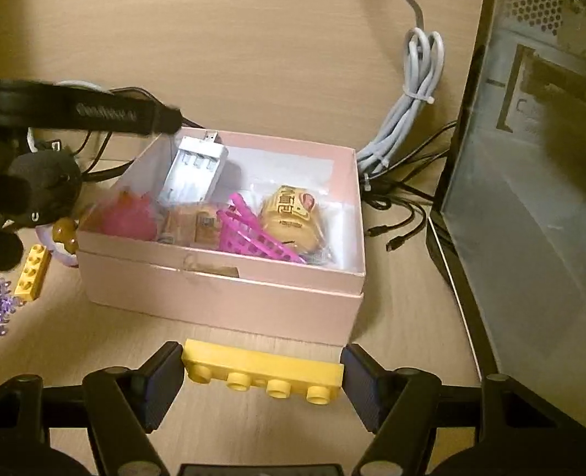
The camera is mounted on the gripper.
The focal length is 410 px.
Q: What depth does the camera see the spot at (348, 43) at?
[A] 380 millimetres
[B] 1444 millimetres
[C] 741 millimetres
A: A
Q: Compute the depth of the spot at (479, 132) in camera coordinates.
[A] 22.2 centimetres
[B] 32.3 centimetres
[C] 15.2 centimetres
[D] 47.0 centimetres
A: B
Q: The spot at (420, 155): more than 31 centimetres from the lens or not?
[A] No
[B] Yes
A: B
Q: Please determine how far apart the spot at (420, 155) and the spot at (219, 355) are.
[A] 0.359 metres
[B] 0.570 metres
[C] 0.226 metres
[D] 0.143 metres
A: A
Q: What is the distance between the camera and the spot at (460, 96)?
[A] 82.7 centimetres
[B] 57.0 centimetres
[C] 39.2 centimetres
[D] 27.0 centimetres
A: C
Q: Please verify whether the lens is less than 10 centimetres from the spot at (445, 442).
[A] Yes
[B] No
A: B
